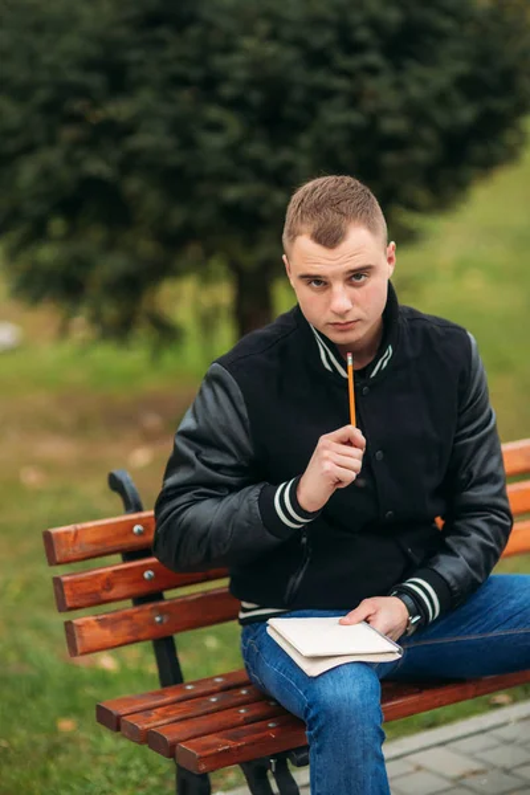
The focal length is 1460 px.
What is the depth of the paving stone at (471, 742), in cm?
454.7
